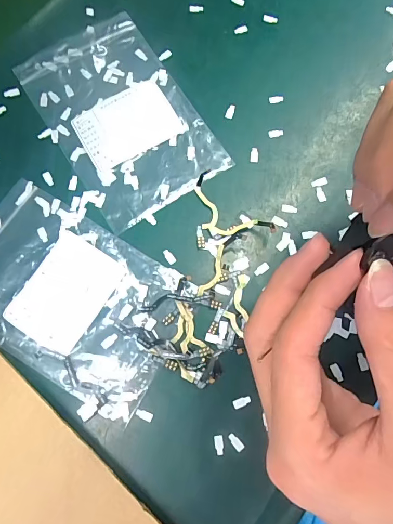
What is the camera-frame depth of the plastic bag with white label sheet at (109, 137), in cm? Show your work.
Edges: (67, 37), (175, 200)
Physical size across the line of sight ≈ 14.4 cm
Apparent size = √((175 − 67)² + (200 − 37)²) = 196 px
Focal length ≈ 370 px
Depth = focal length × physical size / apparent size = 370 × 14.4 / 196 = 27.2 cm
